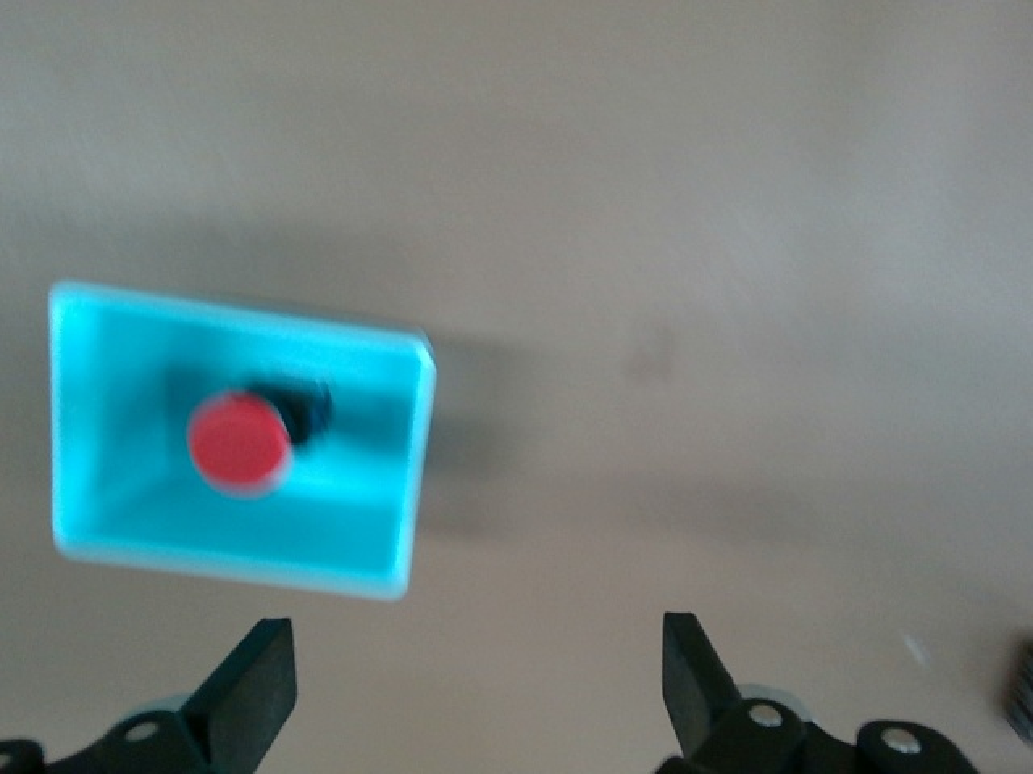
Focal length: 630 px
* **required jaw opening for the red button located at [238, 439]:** 0.04 m.
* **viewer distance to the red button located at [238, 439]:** 0.24 m.
